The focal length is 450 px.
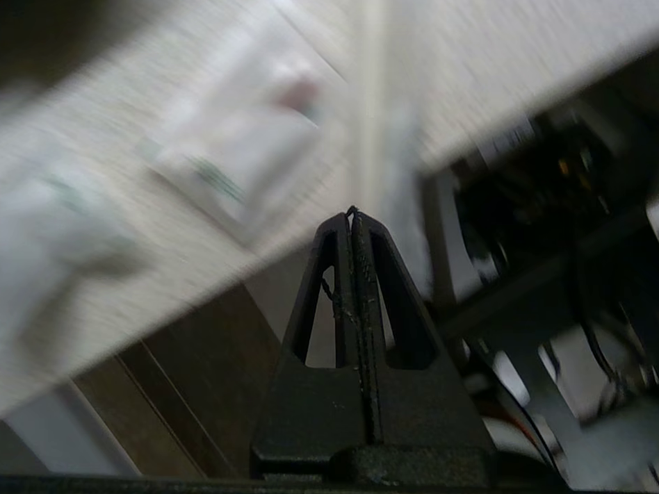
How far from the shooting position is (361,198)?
22.4 cm

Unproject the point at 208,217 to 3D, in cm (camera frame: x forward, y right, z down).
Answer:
(22.9, -6.2, -1.5)

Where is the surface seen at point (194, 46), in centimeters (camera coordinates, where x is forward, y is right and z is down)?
(21.6, -6.5, -9.7)

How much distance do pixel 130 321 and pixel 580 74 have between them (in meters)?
0.26

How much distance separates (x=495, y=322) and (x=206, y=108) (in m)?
0.20

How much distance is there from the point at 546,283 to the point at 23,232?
27.4 centimetres

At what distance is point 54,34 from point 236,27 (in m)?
0.09

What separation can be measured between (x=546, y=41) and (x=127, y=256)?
0.764ft

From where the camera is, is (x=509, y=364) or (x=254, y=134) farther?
(x=509, y=364)

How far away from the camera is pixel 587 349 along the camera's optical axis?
27.1 centimetres

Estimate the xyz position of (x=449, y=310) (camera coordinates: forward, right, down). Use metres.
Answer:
(0.270, 0.070, 0.037)

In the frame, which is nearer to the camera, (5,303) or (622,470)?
(5,303)

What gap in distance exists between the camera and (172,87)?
21.9 cm

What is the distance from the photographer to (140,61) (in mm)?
217

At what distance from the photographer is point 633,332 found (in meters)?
0.27

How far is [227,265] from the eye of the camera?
23.6cm

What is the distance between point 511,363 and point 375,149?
0.15 m

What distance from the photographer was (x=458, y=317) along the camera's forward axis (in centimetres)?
26.6

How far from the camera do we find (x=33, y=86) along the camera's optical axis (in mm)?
218

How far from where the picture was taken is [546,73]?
0.720ft
